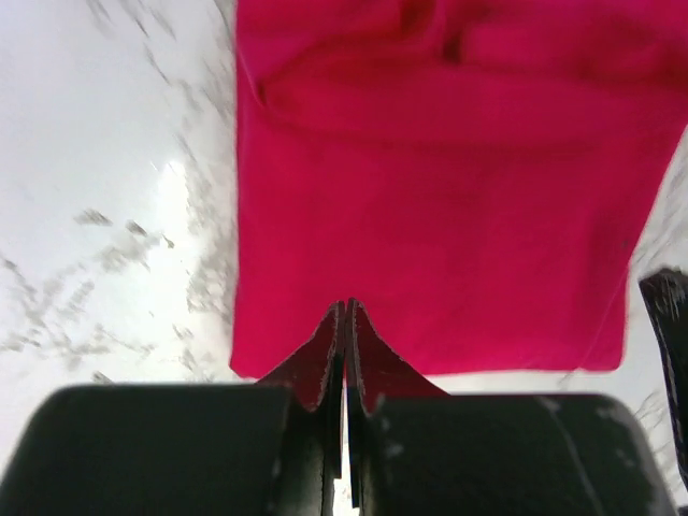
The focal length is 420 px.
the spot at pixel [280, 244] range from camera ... 21.5 cm
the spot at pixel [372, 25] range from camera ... 19.4 cm
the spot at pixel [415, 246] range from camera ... 22.9 cm
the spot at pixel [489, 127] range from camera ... 22.0 cm
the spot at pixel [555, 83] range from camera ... 22.1 cm
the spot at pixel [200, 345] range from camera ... 24.1 cm
